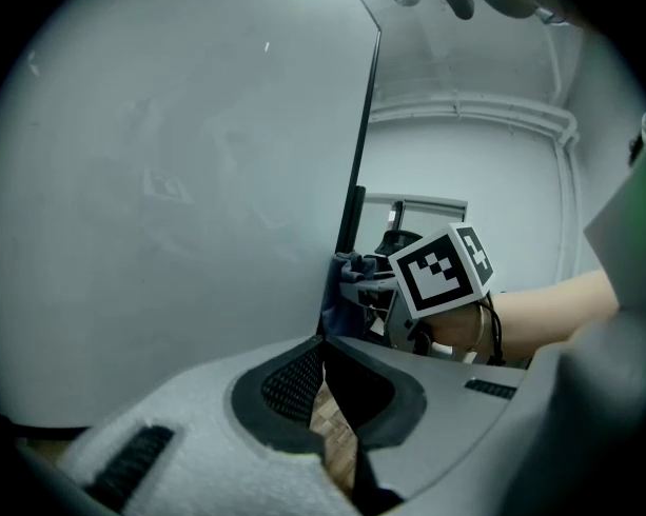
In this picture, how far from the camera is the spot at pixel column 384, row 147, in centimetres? 183.8 centimetres
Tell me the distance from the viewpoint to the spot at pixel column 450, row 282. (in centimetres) 10.2 centimetres
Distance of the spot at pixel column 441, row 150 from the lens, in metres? 1.407 metres
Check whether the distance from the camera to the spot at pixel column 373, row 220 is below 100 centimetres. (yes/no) No
